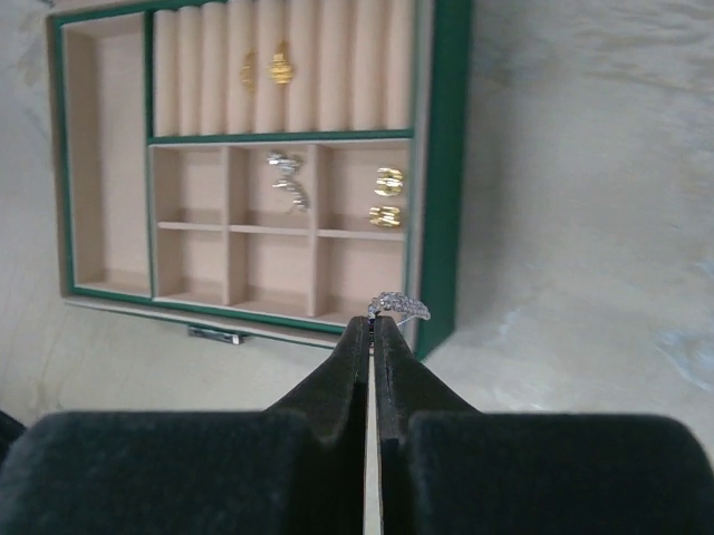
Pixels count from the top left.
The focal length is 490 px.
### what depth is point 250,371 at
0.318 m

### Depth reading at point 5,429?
0.434 m

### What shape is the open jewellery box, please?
The open jewellery box is rectangular.

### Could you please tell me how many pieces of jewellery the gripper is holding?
Just one.

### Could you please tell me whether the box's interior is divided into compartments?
Yes, it is.

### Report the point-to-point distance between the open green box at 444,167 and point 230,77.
0.111 m

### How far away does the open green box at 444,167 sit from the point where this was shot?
0.216 m

